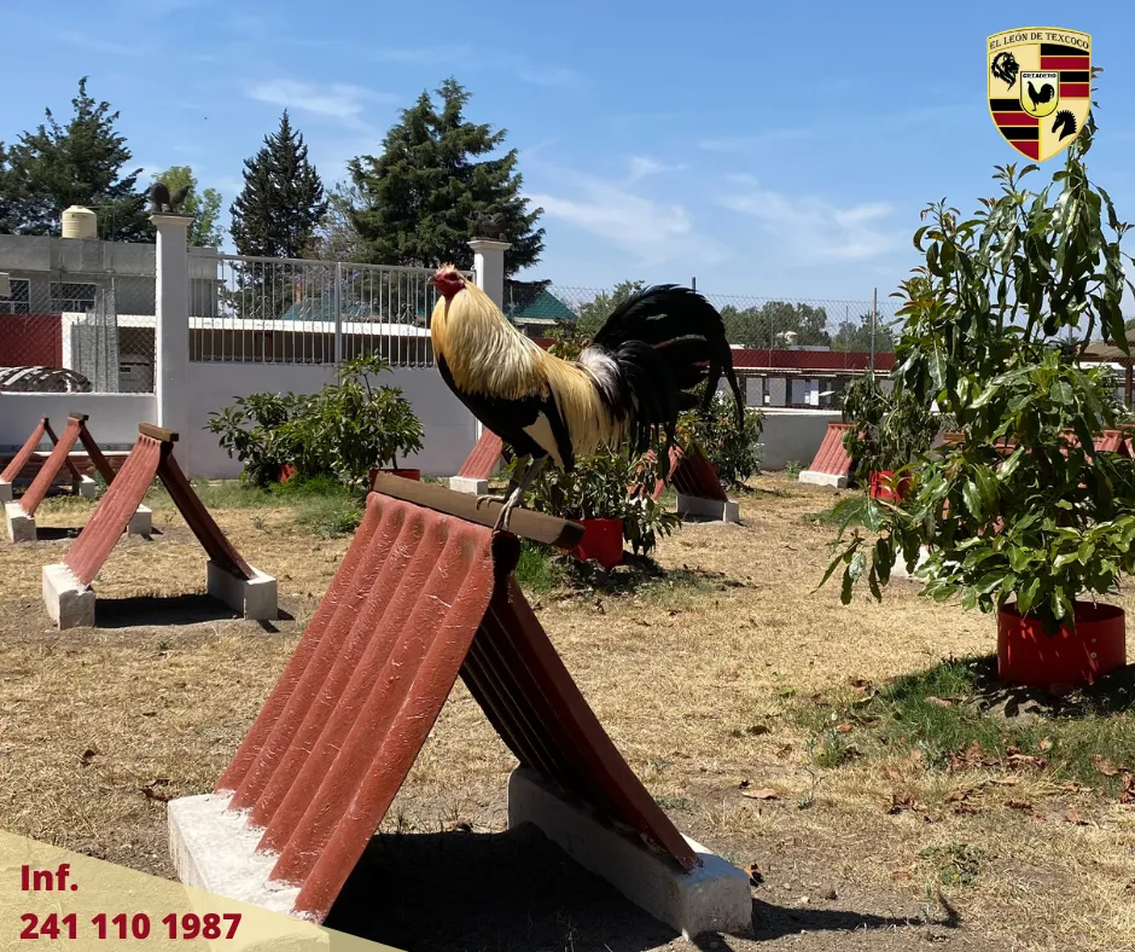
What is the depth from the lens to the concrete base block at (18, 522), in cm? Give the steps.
Edges: (15, 501), (15, 542)
Physical size across the line of sight ≈ 39.3 cm
Size in the image = 542 − 501 = 41 px
Focal length ≈ 1100 px
Depth = focal length × physical size / size in the image = 1100 × 39.3 / 41 = 1054.4 cm
